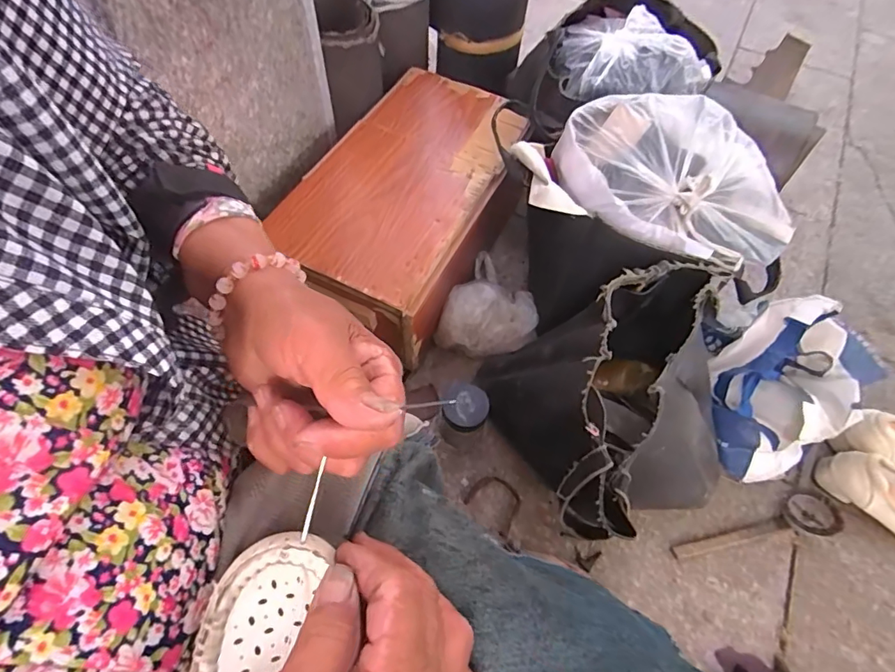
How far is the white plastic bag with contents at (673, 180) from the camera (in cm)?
63.1
